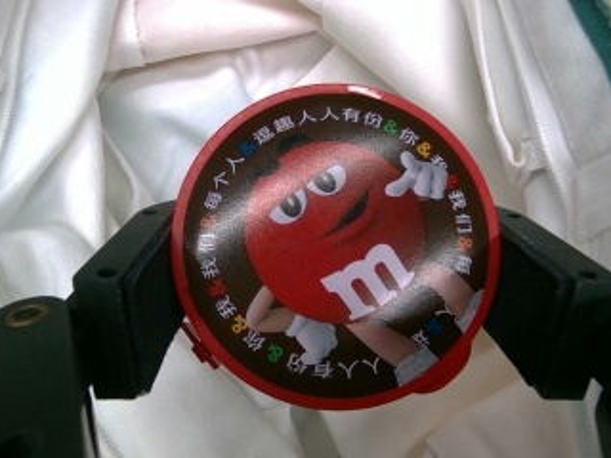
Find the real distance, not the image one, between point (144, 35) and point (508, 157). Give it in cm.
roughly 17.1 cm

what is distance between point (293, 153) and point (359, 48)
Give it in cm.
roughly 13.5 cm

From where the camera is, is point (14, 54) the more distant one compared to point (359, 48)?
no

